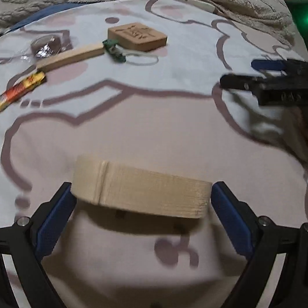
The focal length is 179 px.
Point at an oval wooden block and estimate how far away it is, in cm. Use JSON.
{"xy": [141, 189], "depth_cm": 9.5}
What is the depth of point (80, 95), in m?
0.181
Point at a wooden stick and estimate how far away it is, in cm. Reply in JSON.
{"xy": [71, 56], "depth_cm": 20.5}
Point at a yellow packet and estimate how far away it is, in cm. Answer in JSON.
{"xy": [18, 93], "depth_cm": 17.2}
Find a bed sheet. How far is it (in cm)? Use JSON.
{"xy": [144, 116], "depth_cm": 16.7}
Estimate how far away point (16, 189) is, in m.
0.120
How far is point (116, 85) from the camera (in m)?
0.189
